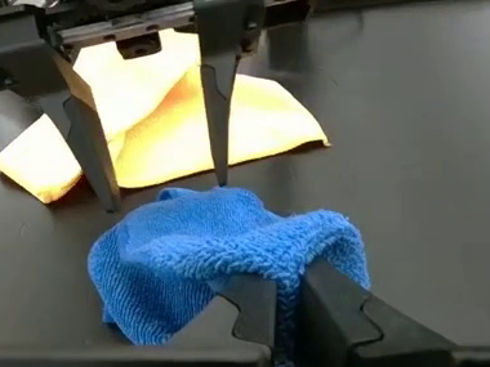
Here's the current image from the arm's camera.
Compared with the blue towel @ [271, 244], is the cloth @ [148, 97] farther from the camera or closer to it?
farther
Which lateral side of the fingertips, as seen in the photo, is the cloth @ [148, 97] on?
left
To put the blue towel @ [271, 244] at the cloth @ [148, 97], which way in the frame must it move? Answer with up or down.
up
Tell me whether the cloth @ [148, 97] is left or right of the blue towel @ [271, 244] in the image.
left
